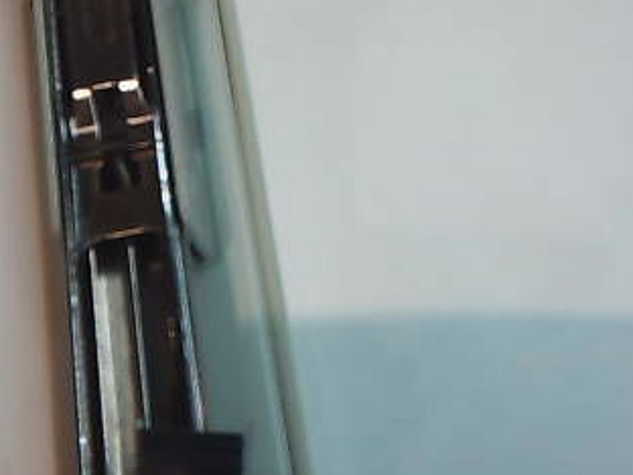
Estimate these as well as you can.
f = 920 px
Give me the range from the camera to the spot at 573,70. 164 mm
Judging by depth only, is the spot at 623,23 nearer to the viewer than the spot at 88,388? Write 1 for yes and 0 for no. 0
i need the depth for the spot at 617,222 156 mm
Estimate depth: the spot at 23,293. 156 mm
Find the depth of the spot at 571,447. 147 mm
